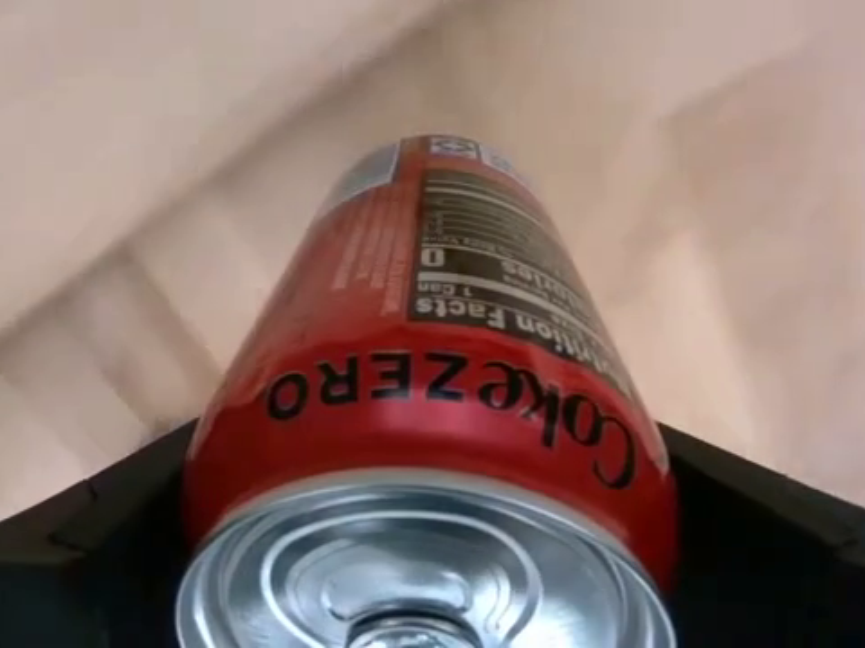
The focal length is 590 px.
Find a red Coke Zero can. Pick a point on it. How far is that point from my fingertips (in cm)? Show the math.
Where the fingertips would meet: pixel (424, 426), depth ~ 10.9 cm
Red Coke Zero can: pixel (424, 360), depth ~ 6.4 cm
Ahead = object depth - fingertip depth = 6.4 - 10.9 = -4.5 cm
Right of the fingertips ~ -0.4 cm
Down from the fingertips ~ -1.5 cm
Straight-line distance = sqrt(ahead**2 + right**2 + down**2) = sqrt((-4.5)**2 + (-0.4)**2 + (-1.5)**2) = 4.8 cm
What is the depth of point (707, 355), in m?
0.209
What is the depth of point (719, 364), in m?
0.210
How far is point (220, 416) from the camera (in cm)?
7.3
